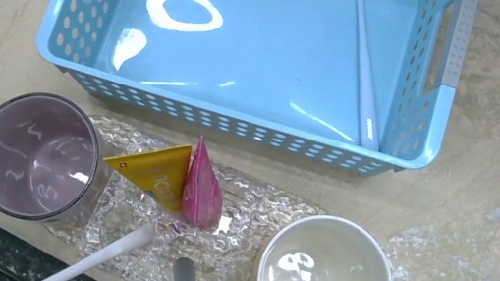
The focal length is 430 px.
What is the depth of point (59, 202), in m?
0.36
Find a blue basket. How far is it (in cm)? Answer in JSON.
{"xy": [206, 36], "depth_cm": 39.2}
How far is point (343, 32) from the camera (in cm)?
38.6
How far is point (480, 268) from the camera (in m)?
0.35
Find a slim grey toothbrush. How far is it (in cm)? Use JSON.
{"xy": [368, 123], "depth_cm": 36.8}
